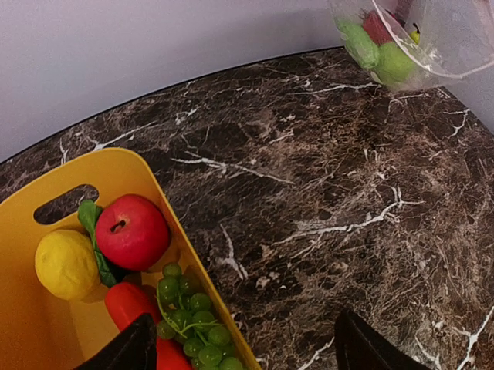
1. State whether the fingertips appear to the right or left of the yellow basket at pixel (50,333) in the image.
right
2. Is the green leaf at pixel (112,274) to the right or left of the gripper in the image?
left
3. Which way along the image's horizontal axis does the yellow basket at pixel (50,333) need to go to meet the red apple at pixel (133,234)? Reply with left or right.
right
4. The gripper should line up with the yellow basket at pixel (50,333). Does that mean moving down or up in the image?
down
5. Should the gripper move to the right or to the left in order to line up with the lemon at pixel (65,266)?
left
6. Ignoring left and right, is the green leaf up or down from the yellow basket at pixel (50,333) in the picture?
up
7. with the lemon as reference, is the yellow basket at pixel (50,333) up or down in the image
down
